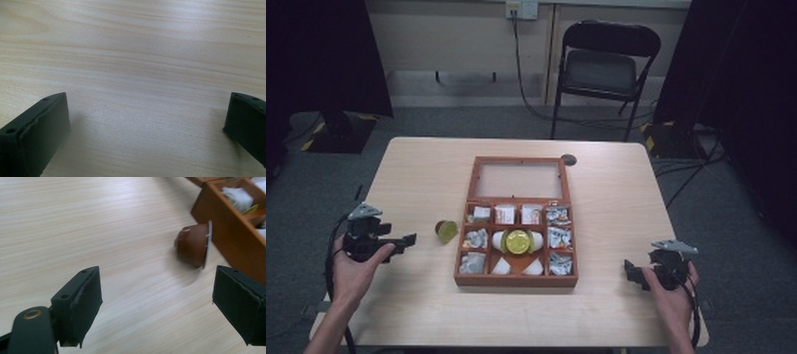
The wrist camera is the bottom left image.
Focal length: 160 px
The width of the capsule at (x=192, y=245) is 1.4 inches.
In camera coordinates, the capsule at (x=192, y=245) has a depth of 6.7 inches.
